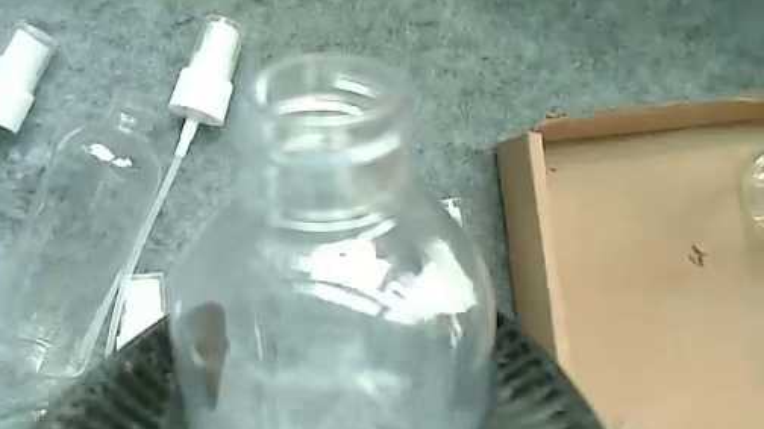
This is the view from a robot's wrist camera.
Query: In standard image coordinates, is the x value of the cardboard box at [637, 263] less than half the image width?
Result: No.
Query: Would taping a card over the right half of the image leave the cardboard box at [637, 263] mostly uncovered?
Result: No.
